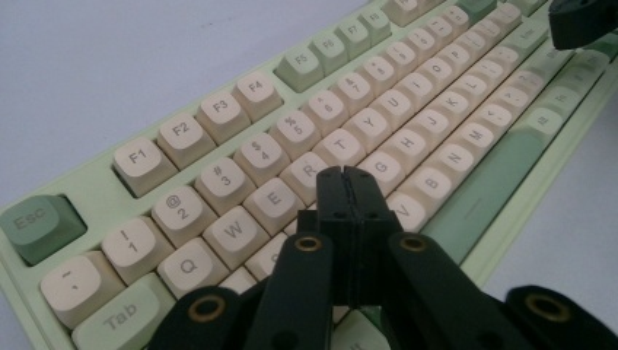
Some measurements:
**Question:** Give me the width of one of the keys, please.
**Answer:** 1.7 cm

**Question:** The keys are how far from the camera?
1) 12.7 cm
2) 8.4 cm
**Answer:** 1

